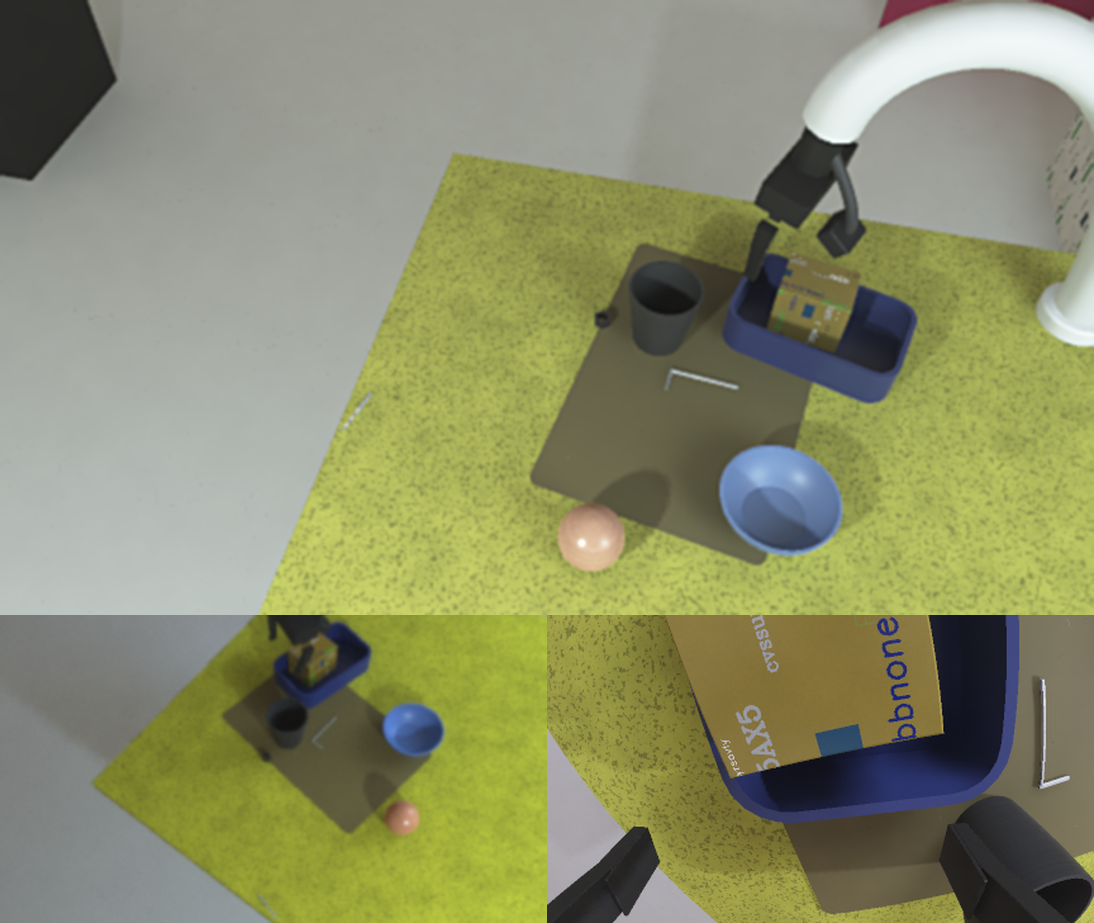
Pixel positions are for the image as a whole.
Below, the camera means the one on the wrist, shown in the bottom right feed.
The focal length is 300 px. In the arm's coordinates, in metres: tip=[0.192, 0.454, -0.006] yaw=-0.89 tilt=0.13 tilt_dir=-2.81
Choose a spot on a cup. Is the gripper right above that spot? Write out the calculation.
Cup: pixel (1027, 863)
Going straight down, the gripper lands at: (809, 741)
Gap right in the picture ~ 0.113 m
Gap up in the picture ~ -0.030 m
Picture right, in the arm's axes = (cos(yaw), sin(yaw)) = (cos(-0.89), sin(-0.89)) = (0.629, -0.777)
Picture up, in the arm's axes = (-sin(yaw), cos(yaw)) = (0.777, 0.629)
Move = gap right * picture right + gap up * picture up = 0.113 * (0.629, -0.777) + (-0.030) * (0.777, 0.629) = (0.048, -0.107) m
Goal = tip + move = (0.192, 0.454) + (0.048, -0.107) = (0.240, 0.347) m
Length of the move = sqrt(0.048**2 + (-0.107)**2) = 0.117 m
Lined up (within 0.02 m)? 0.117 >= 0.02, so no
